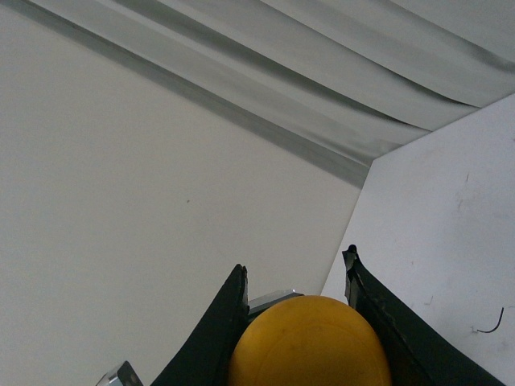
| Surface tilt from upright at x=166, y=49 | 2 degrees |
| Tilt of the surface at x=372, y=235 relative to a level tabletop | 0 degrees |
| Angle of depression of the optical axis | 6 degrees |
